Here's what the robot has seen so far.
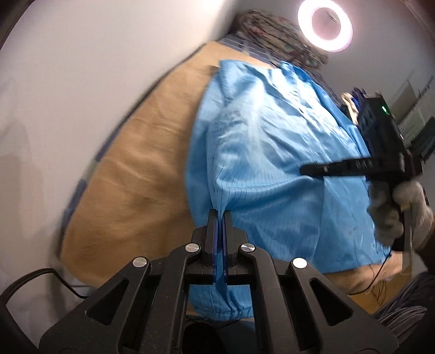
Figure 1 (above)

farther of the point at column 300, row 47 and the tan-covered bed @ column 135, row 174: point at column 300, row 47
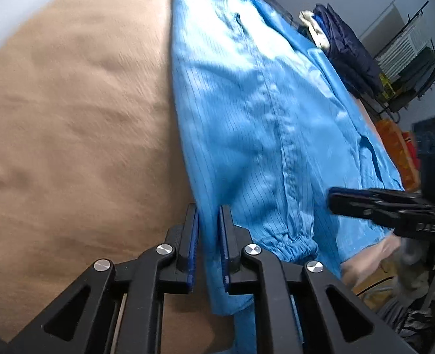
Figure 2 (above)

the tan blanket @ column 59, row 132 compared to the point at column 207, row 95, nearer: tan blanket @ column 59, row 132
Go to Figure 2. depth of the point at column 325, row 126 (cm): 28.9
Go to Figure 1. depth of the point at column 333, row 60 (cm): 111.6
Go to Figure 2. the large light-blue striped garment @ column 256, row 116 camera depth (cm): 20.3
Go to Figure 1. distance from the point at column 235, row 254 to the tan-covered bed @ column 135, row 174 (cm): 15.2
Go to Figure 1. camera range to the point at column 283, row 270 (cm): 6.6
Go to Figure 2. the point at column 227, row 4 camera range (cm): 34.2
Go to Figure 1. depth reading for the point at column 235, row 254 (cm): 7.8
